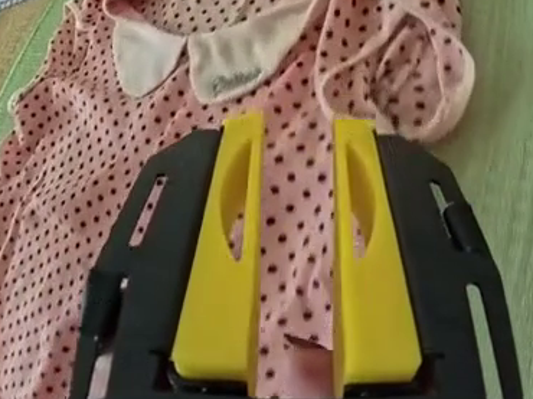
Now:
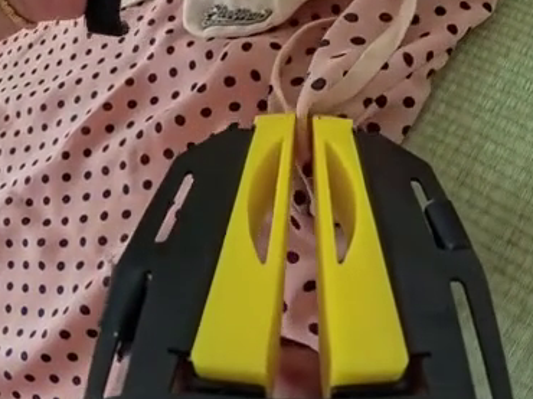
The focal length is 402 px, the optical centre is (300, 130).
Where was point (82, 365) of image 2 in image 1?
hidden
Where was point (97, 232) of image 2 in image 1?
hidden
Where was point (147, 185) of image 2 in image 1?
hidden
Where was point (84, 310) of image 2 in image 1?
hidden
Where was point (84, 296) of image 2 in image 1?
hidden
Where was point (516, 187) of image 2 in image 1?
[480, 148]
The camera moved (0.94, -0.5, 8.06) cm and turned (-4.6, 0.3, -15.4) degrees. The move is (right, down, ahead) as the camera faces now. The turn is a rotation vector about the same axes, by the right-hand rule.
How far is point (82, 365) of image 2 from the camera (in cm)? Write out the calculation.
In image 1: hidden, so can't triangulate
Depth ~ 19.1 cm
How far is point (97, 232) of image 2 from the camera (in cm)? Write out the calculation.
In image 1: hidden, so can't triangulate
Depth ~ 23.1 cm
